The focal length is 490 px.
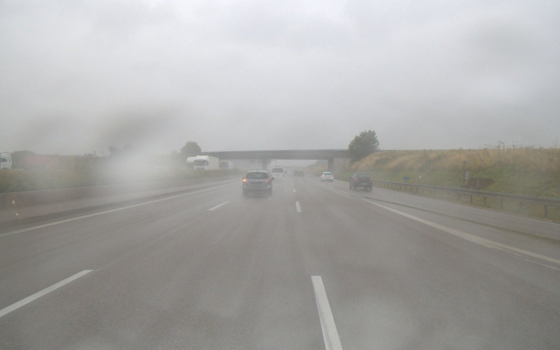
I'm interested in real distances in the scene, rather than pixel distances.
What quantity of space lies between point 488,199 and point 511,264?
67.7ft

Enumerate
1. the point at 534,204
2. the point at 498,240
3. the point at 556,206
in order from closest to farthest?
the point at 498,240
the point at 556,206
the point at 534,204

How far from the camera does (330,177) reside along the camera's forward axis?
73.5 metres

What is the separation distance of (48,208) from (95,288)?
10.8 meters

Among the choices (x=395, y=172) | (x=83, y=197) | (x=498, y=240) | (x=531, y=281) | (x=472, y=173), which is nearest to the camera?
(x=531, y=281)

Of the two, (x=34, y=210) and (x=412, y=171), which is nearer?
(x=34, y=210)

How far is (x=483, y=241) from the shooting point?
1096cm

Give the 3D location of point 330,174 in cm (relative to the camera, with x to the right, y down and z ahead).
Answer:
(765, -7, 7348)

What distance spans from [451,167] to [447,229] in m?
35.2

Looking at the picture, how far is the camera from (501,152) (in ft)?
130

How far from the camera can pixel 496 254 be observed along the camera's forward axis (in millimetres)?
9039

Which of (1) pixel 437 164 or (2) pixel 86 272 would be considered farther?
(1) pixel 437 164

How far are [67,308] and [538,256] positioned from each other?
7.88 meters

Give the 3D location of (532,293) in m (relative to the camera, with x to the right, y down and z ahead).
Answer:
(3.24, 1.45, 6.28)

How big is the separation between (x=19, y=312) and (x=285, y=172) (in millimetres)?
56373

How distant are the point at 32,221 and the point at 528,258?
13373mm

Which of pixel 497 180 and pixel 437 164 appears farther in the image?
pixel 437 164

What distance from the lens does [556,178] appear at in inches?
1079

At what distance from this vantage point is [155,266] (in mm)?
7690

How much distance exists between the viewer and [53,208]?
53.9 feet

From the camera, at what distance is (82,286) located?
250 inches

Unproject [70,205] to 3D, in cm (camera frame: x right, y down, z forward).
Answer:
(-760, 106, 1795)

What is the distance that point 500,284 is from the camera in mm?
6654
